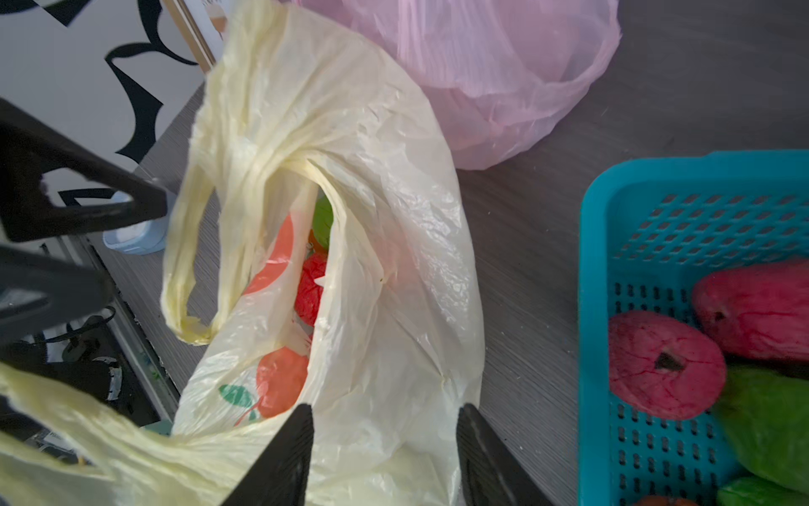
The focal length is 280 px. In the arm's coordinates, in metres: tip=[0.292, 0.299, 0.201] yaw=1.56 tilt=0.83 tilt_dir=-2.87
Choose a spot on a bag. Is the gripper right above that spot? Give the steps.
Bag: pixel (313, 117)
Where the gripper would land: (453, 378)
Error right in the picture ~ -0.044 m
Error up in the picture ~ 0.127 m
Picture right, in the arm's axes = (cos(yaw), sin(yaw)) = (cos(1.56), sin(1.56)) = (0.011, 1.000)
Picture up, in the arm's axes = (-sin(yaw), cos(yaw)) = (-1.000, 0.011)
Move = error right * picture right + error up * picture up = -0.044 * (0.011, 1.000) + 0.127 * (-1.000, 0.011) = (-0.127, -0.043) m
New position = tip + move = (0.292, 0.299) + (-0.127, -0.043) = (0.165, 0.256) m
Length of the move = sqrt((-0.127)**2 + (-0.043)**2) = 0.134 m
Lined up (within 0.02 m)? 0.134 >= 0.02, so no
